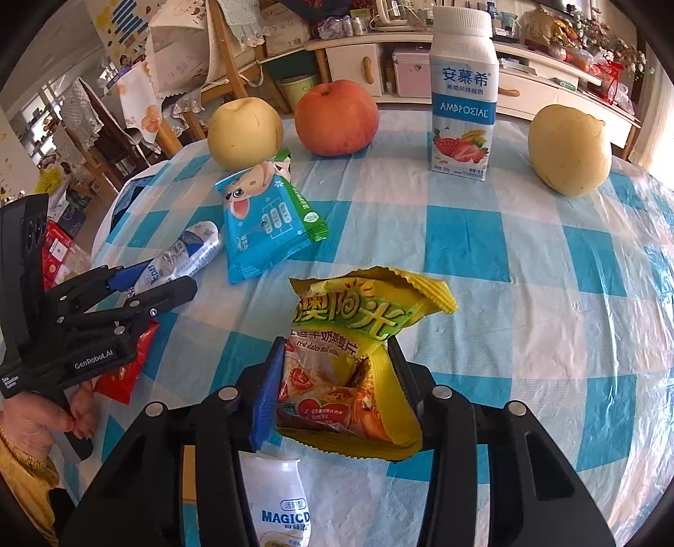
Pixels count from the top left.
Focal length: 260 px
Operator: Depth check: which is nearer the camera, the spot at pixel x=126, y=358 or the spot at pixel x=167, y=173? Reply in plain English.
Robot: From the camera's viewpoint, the closer of the spot at pixel x=126, y=358 and the spot at pixel x=167, y=173 is the spot at pixel x=126, y=358.
Operator: I need to know which of the spot at pixel x=260, y=85 and the spot at pixel x=272, y=208 is farther from the camera. Reply in plain English.
Robot: Of the spot at pixel x=260, y=85 and the spot at pixel x=272, y=208, the more remote from the camera is the spot at pixel x=260, y=85.
Operator: By what amount is the spot at pixel x=410, y=88 deeper than the spot at pixel x=135, y=232? No need to be exact. Reply in plain English.
Robot: The extra depth of the spot at pixel x=410, y=88 over the spot at pixel x=135, y=232 is 67 centimetres.
Operator: Quick sanity check: the spot at pixel x=405, y=230 more than 10 centimetres out from the camera? True or false?
Robot: True
Operator: how far apart the spot at pixel x=260, y=85 and the spot at pixel x=167, y=173
No need to be exact. Reply in plain English.
Robot: As the crow flies, the spot at pixel x=260, y=85 to the spot at pixel x=167, y=173 is 126 centimetres.
